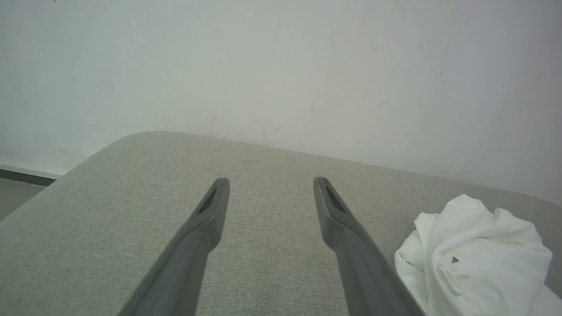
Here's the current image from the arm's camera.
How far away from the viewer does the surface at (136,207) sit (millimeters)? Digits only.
261
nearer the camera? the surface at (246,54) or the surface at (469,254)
surface at (469,254)
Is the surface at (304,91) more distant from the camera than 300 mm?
Yes
